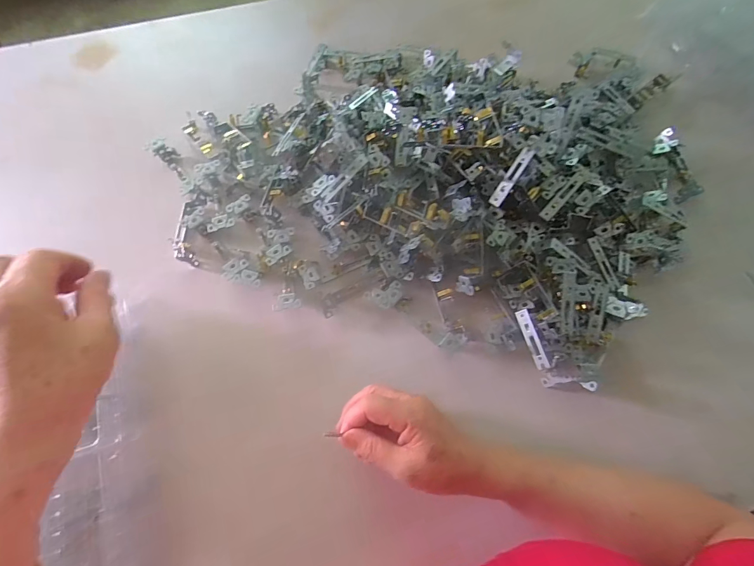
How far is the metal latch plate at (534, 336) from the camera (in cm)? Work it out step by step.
Endpoints: (520, 309), (545, 370)
Real size ~ 7.3 cm
Apparent size = sqrt((545 - 520)**2 + (370 - 309)**2) = 66 px
Focal length ~ 370 px
Distance from the camera = focal length * real size / apparent size = 370 * 7.3 / 66 = 40.9 cm
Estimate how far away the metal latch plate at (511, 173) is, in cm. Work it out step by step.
Endpoints: (530, 148), (492, 205)
Real size ~ 7.7 cm
Apparent size = sqrt((530 - 492)**2 + (205 - 148)**2) = 69 px
Distance from the camera = focal length * real size / apparent size = 370 * 7.7 / 69 = 41.3 cm
